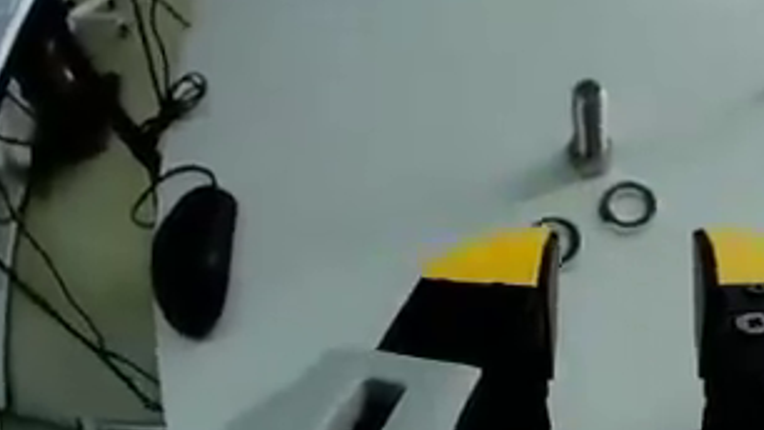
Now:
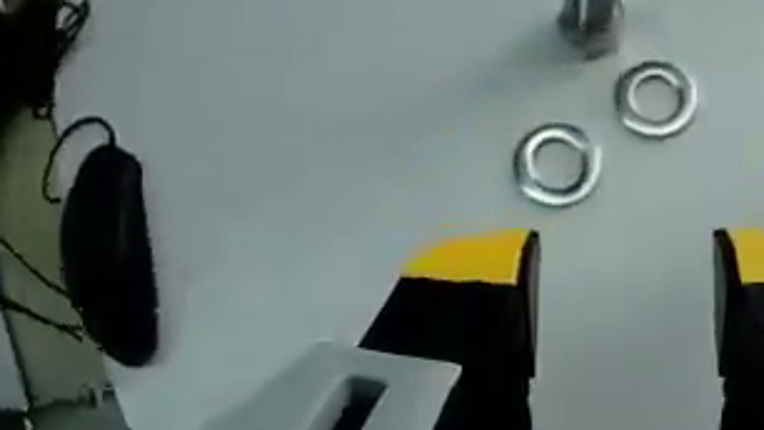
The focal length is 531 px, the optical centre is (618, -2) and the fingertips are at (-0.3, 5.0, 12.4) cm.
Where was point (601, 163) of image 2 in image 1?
[585, 249]
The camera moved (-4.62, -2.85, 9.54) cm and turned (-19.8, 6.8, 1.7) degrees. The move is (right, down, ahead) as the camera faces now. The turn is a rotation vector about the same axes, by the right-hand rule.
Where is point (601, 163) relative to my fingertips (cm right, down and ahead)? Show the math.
Match in image 1: (585, 249)
Lens distortion: too large to triangulate
Depth ~ 21.5 cm
Right of the camera ~ -0.7 cm
Down from the camera ~ 6.9 cm
Offset = (right, down, depth) - fingertips = (-0.7, 6.9, 21.5) - (-0.3, 5.0, 12.4) = (-0.4, 1.9, 9.1) cm
Would the fingertips close on that exact spot? no
